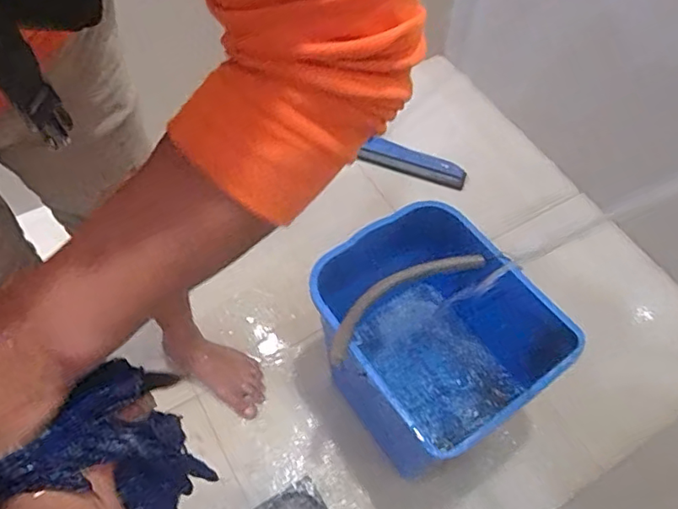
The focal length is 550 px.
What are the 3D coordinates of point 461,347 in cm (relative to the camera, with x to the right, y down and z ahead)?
(23.1, 17.6, 104.4)

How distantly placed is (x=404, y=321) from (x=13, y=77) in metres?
0.82

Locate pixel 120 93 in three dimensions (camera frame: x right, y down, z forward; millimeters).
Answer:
(-234, -172, 592)

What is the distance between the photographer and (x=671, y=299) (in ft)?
3.80

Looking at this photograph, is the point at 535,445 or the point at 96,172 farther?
the point at 535,445

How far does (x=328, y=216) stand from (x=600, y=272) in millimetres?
619

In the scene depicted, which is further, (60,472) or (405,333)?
(405,333)

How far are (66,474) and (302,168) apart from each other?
0.21 metres

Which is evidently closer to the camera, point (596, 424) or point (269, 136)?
point (269, 136)

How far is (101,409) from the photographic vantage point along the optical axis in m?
0.32

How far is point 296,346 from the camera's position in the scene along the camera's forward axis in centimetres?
113.8

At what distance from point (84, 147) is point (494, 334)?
2.401 ft

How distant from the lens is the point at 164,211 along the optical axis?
11.50 inches

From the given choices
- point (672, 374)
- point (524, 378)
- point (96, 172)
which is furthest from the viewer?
point (672, 374)

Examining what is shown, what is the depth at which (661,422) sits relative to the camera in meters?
1.03

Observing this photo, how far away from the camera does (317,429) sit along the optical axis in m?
1.05

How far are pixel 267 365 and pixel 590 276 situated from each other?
28.56 inches

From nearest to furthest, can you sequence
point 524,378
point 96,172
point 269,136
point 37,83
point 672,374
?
1. point 269,136
2. point 37,83
3. point 96,172
4. point 524,378
5. point 672,374

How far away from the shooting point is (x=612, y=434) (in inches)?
40.21

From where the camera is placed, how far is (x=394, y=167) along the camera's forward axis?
136.6 cm

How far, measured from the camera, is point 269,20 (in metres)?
0.25

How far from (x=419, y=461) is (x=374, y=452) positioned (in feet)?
0.28

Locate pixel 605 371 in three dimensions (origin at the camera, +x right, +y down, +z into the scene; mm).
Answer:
(537, 235, 1114)
